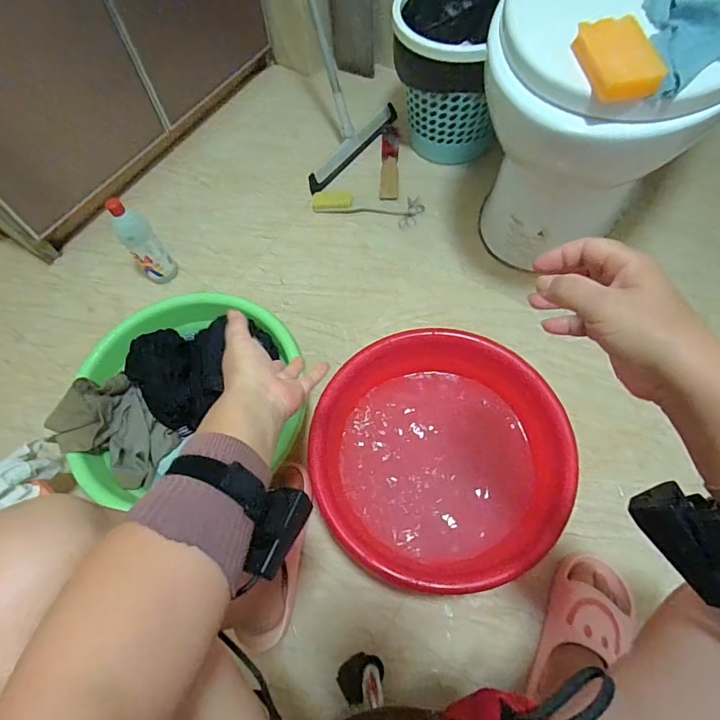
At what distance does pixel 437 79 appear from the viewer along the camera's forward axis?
2.804 feet

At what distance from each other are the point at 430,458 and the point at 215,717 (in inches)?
17.65

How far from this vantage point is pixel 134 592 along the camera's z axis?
245 mm

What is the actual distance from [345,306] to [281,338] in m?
0.216

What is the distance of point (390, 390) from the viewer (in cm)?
75.1

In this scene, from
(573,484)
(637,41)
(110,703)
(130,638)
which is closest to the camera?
(110,703)

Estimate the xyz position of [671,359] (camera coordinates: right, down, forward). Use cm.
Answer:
(18.7, 0.0, 26.9)

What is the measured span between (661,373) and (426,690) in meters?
0.580

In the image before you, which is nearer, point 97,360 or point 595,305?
point 595,305

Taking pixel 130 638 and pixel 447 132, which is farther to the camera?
pixel 447 132

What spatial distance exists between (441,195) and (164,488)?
0.847 metres

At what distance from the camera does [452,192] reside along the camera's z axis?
3.132 ft

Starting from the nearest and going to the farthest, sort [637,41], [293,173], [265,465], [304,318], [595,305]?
[595,305], [265,465], [637,41], [304,318], [293,173]

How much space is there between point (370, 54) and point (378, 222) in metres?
0.473

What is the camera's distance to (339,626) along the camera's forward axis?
0.653 m

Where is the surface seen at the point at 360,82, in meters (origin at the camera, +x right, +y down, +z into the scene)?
(0.001, -0.701, 1.134)

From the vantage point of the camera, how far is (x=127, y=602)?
0.786ft

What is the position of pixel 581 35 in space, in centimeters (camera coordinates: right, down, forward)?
(24.8, -36.4, 50.4)

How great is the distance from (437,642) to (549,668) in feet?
0.488

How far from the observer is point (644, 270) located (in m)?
0.293

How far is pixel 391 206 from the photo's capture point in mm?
975

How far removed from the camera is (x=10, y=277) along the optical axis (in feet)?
3.104

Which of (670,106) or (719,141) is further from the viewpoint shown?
(719,141)
